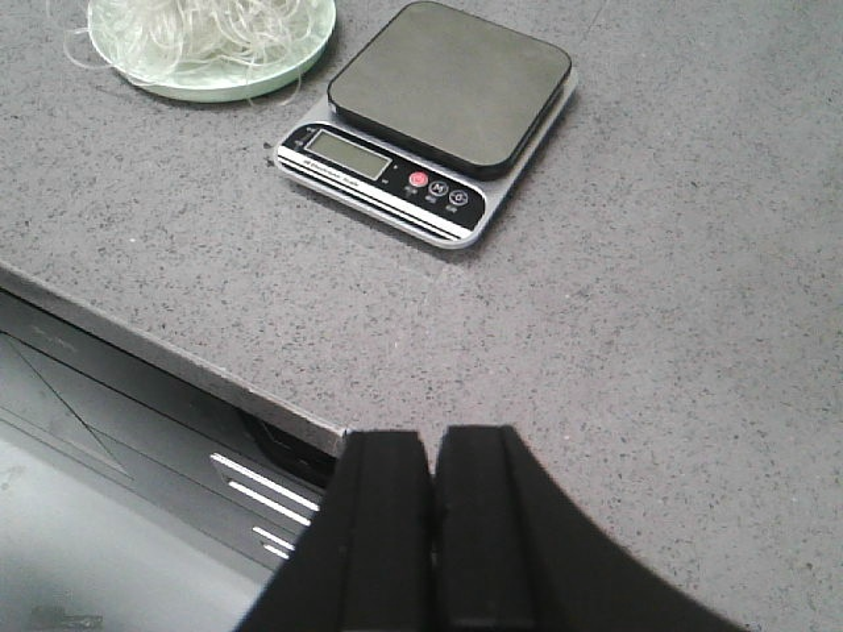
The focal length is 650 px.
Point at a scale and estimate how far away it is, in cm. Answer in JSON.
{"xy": [426, 131], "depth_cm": 41.9}
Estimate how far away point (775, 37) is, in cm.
56.5
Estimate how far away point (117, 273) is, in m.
0.39
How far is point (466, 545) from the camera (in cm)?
8.3
